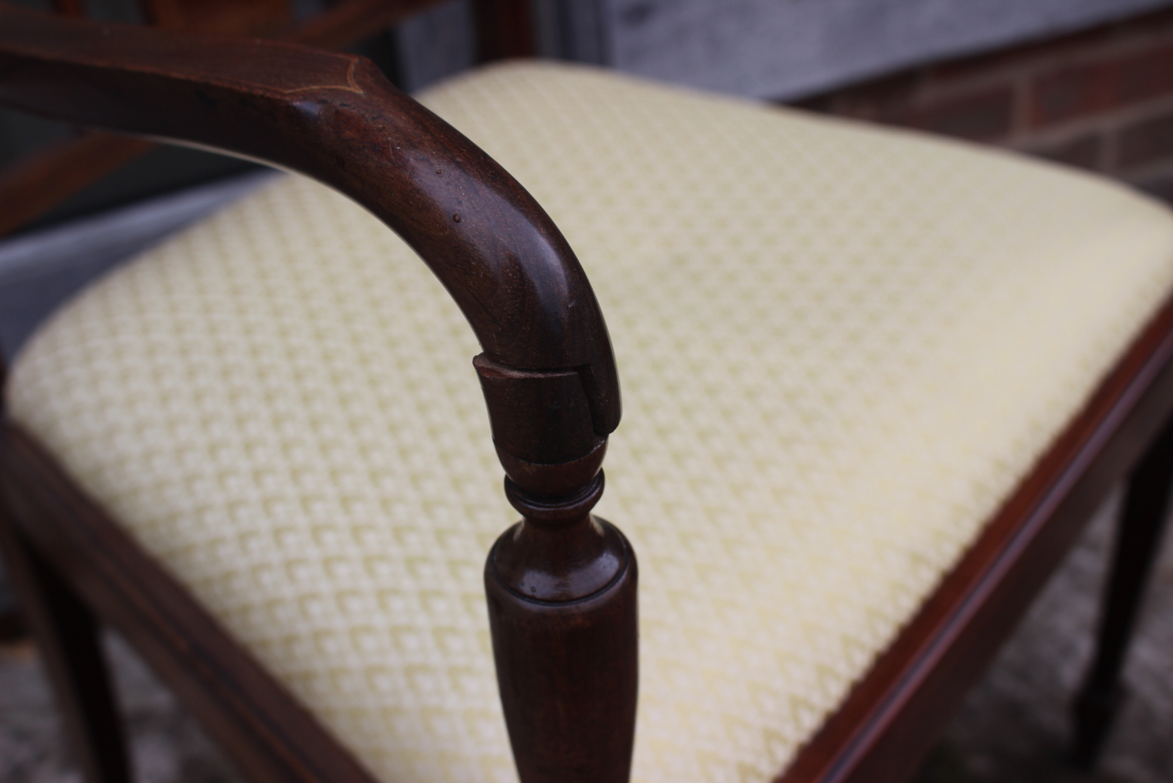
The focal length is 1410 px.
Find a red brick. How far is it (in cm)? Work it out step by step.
Location: (962, 115)
Endpoints: (880, 120), (1012, 111)
Size in the image = sqrt((1012 - 880)^2 + (120 - 111)^2) = 132 px
True size: about 15.0 cm
Depth = focal length * true size / size in the image = 1410 * 15.0 / 132 = 160.2 cm
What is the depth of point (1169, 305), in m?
0.948
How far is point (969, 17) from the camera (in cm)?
150.1
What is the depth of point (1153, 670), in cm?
122.7
